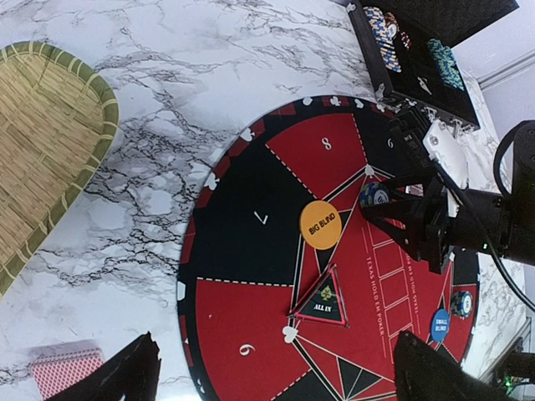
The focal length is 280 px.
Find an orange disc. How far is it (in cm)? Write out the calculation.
Location: (320, 221)
Endpoints: (321, 200), (321, 249)
Span in pixels = 249 - 200 = 49 px
Real span ≈ 4.8 cm
Depth = focal length * real span / span in pixels = 280 * 4.8 / 49 = 27.4 cm
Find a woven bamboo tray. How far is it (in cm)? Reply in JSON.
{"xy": [58, 108], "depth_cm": 18.4}
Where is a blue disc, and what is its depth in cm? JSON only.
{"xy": [440, 319], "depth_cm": 32.8}
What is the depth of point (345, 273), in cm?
27.9
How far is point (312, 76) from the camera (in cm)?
32.1
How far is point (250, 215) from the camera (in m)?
0.249
